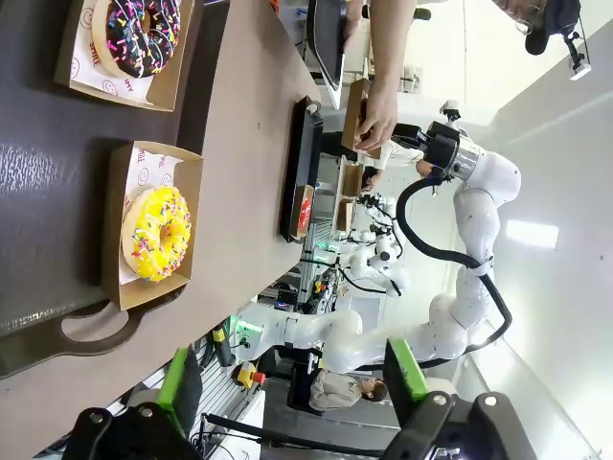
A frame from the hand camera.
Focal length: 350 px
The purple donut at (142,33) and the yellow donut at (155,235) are 0.18m apart.
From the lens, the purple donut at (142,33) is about 0.22m away.
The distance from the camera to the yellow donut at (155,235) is 0.31m.
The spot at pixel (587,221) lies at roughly 2.01m from the camera.
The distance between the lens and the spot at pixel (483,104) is 3.80m.
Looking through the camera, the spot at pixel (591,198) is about 1.98m away.
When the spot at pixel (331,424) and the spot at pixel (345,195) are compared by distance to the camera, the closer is the spot at pixel (345,195).
